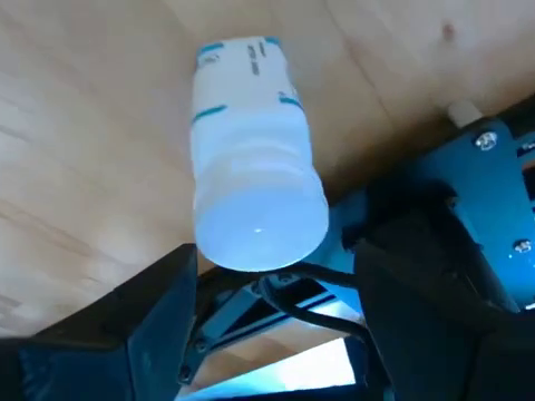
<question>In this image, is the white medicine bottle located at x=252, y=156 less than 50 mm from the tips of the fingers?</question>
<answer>yes</answer>
